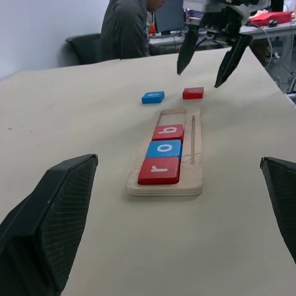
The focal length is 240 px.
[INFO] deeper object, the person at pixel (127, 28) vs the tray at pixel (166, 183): The person
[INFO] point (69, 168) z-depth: 8 cm
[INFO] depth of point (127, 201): 19 cm
